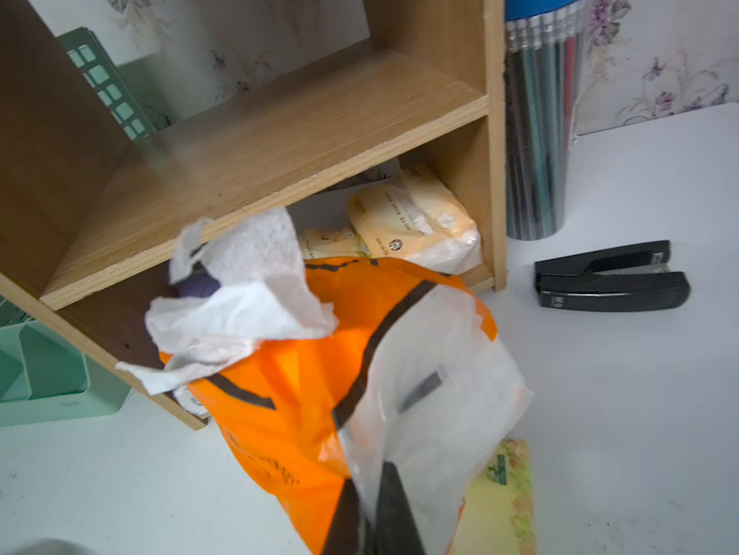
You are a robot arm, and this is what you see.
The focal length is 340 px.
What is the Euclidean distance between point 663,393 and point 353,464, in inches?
10.4 in
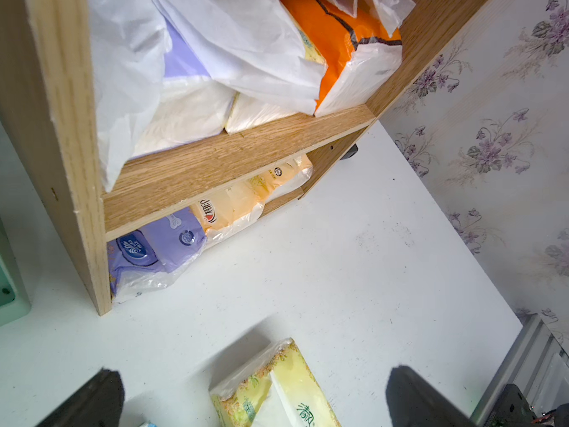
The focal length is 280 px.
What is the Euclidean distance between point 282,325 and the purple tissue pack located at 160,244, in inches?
7.3 in
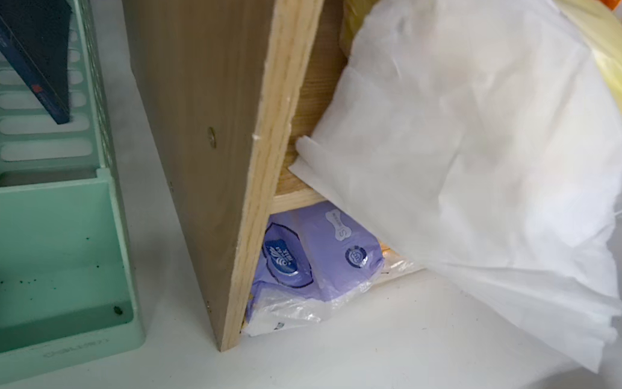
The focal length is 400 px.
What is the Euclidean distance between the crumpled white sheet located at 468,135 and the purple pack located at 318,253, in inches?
6.0 in
